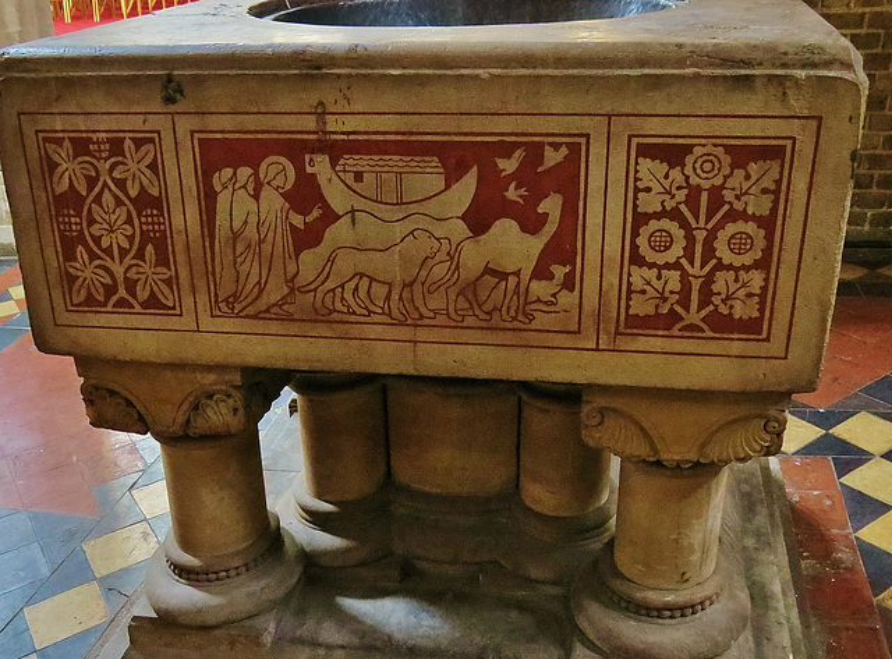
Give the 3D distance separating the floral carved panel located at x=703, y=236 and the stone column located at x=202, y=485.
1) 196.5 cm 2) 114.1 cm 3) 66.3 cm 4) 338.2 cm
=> 3
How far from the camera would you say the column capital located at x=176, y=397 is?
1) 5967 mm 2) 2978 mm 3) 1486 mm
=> 3
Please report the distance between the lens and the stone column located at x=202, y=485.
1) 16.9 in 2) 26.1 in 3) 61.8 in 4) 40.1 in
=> 3
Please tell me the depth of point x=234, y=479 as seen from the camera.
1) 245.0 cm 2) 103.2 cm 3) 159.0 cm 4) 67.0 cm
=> 3
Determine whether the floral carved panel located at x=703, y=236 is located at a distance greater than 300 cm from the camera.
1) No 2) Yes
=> 1
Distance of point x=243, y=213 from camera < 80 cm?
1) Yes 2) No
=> 2
